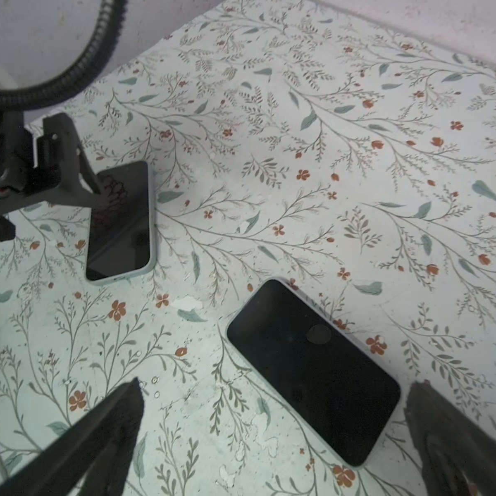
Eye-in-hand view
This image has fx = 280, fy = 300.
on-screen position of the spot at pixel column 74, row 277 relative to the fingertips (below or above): Above.
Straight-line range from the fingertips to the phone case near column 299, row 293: 18.5 cm.
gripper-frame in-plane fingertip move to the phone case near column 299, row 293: 2.2 cm to the right, 7.9 cm down.
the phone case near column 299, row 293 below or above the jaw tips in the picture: Above.
